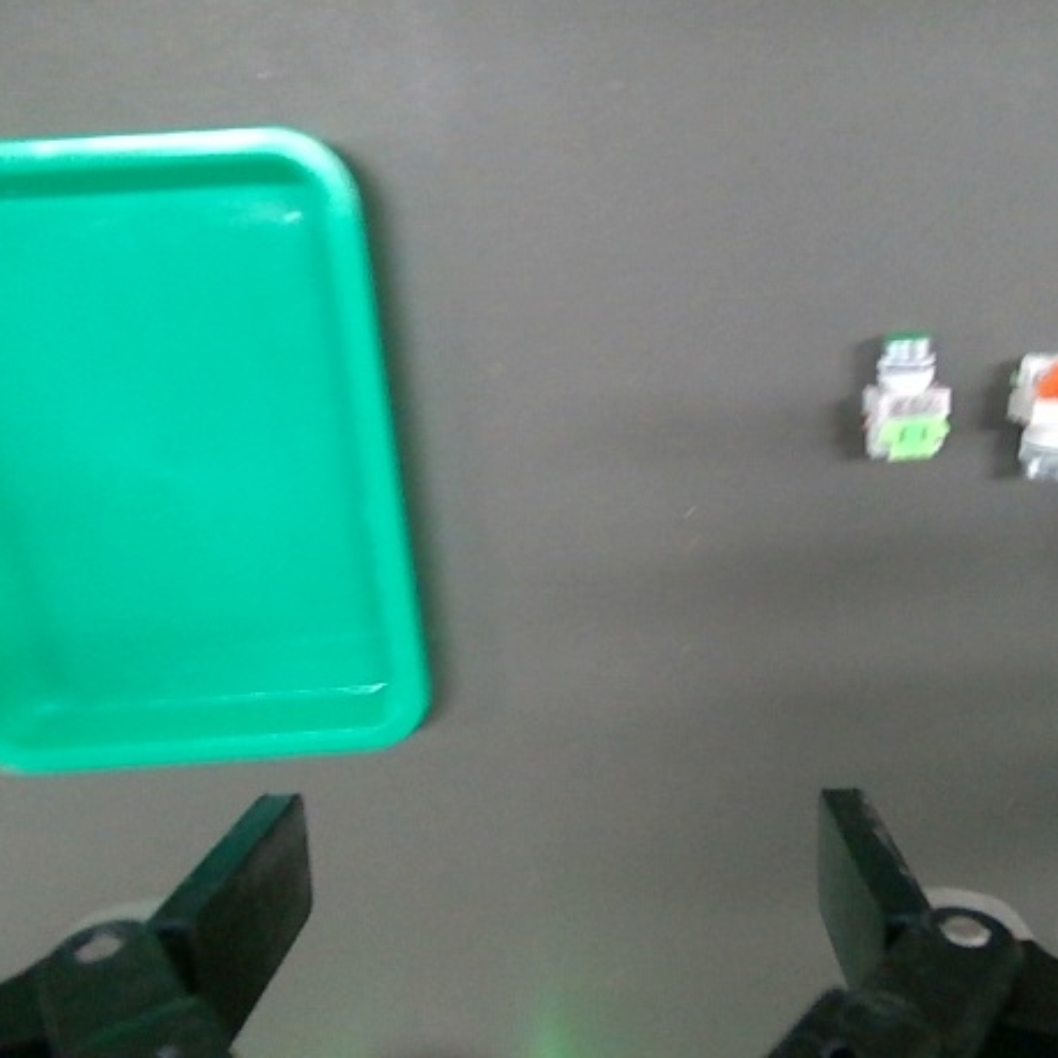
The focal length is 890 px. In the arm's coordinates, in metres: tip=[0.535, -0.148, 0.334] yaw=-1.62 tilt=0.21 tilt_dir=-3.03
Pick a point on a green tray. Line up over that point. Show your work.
Green tray: at (143, 495)
Where the gripper would land: (582, 450)
Error right in the picture ≈ -0.241 m
Error up in the picture ≈ -0.019 m
Picture right, in the arm's axes = (cos(yaw), sin(yaw)) = (cos(-1.62), sin(-1.62)) = (-0.049, -0.999)
Picture up, in the arm's axes = (-sin(yaw), cos(yaw)) = (0.999, -0.049)
Move = error right × picture right + error up × picture up = -0.241 × (-0.049, -0.999) + (-0.019) × (0.999, -0.049) = (-0.007, 0.242) m
Goal = tip + move = (0.535, -0.148) + (-0.007, 0.242) = (0.528, 0.094) m
Distance to move = √((-0.007)² + 0.242²) = 0.242 m
Lined up to begin with (within 0.02 m)? 0.242 ≥ 0.02, so no
